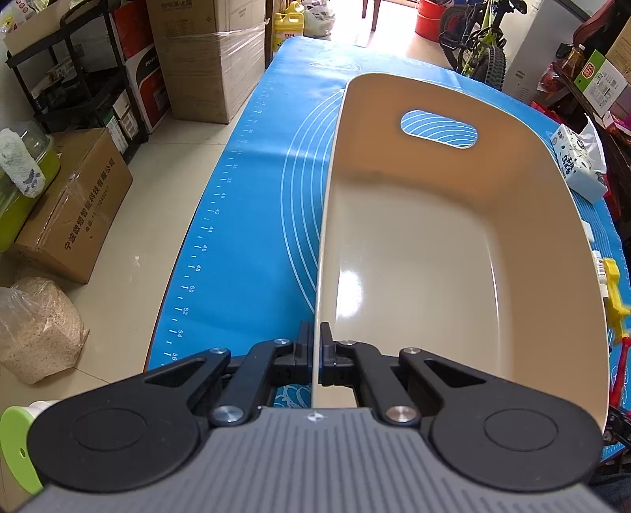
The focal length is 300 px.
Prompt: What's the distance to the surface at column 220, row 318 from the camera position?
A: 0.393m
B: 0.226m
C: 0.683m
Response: B: 0.226m

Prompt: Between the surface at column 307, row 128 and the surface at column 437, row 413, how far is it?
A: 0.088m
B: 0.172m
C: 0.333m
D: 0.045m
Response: C: 0.333m

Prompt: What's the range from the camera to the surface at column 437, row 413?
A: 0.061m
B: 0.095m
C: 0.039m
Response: A: 0.061m

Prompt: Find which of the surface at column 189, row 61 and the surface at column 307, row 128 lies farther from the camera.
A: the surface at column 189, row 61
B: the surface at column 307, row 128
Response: A: the surface at column 189, row 61

